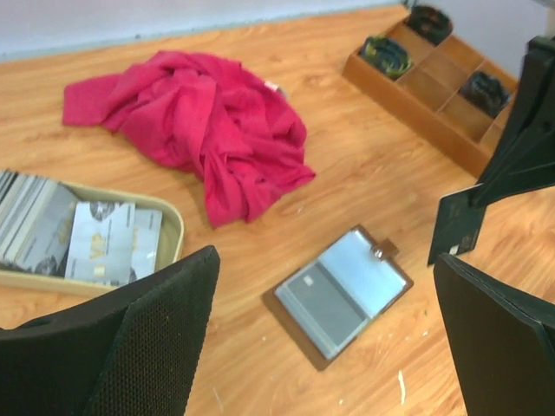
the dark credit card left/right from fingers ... 0.111 m to the right
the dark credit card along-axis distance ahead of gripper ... 0.121 m
